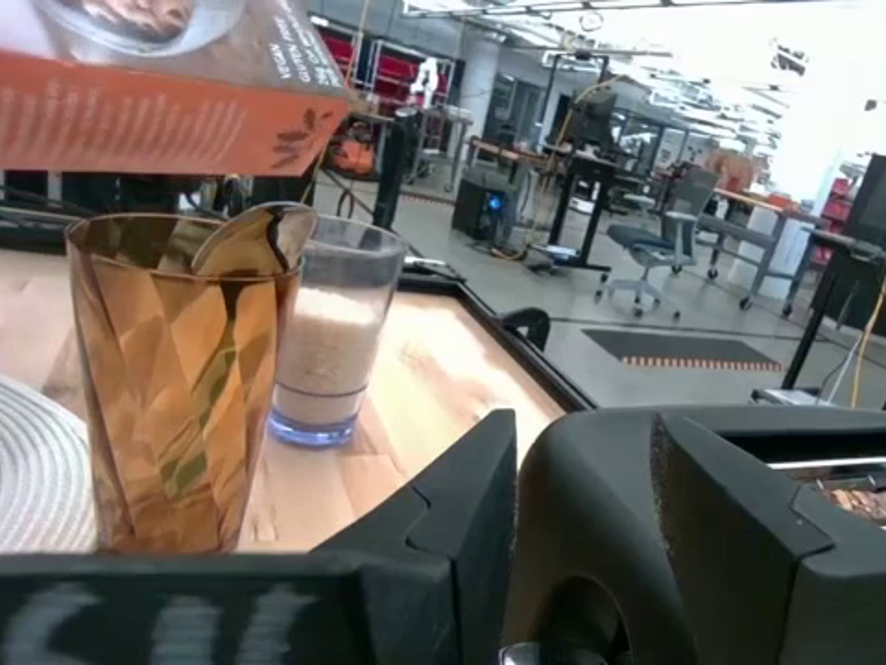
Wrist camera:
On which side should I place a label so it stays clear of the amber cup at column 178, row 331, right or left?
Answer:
Right.
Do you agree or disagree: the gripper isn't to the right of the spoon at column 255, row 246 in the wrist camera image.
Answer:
Disagree.
